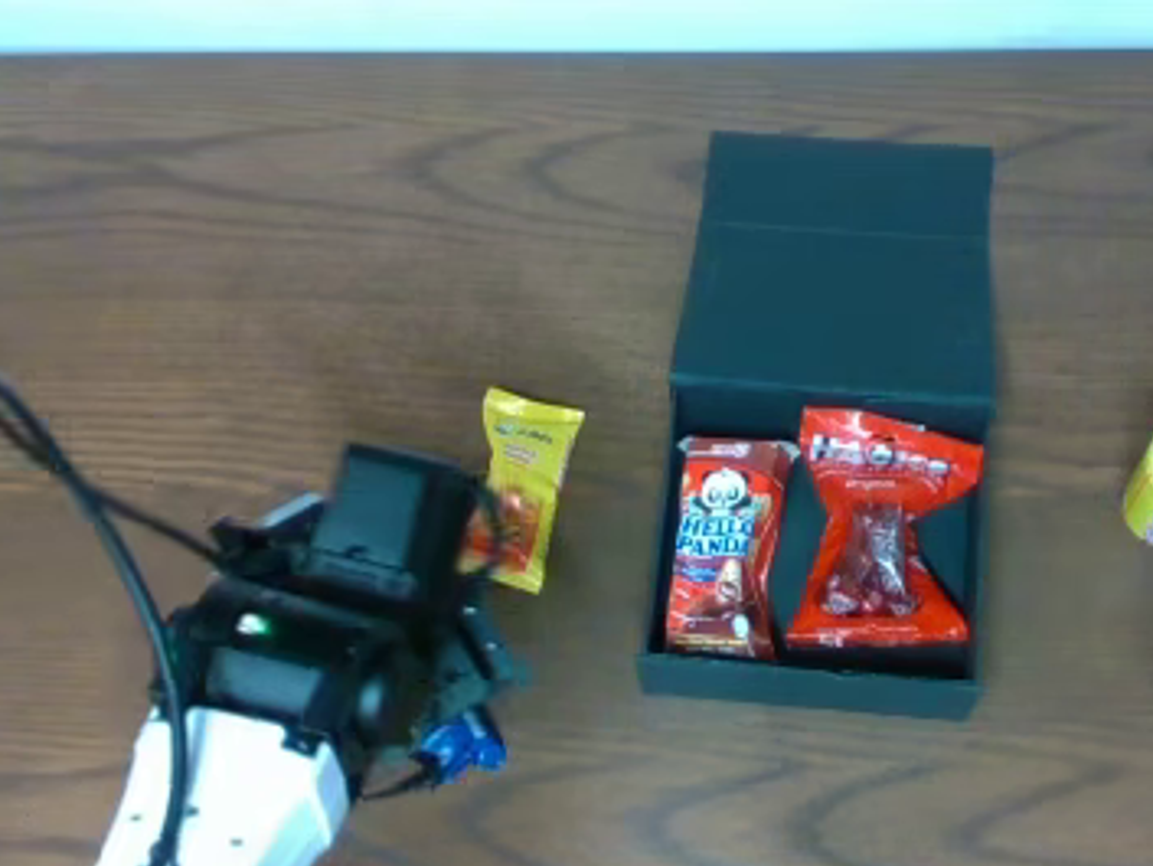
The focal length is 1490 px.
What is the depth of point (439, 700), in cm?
70.9
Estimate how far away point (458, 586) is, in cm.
74.0
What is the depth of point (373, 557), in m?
0.586
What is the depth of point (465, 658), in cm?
71.2
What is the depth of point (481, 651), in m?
0.734
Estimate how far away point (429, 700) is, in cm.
70.8
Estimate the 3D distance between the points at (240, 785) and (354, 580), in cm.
11.6
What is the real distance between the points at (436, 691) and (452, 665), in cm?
1.5
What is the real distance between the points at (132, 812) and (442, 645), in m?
0.236
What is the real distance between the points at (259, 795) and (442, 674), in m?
0.221
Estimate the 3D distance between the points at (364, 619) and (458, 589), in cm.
20.1
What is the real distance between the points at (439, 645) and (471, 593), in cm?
4.1
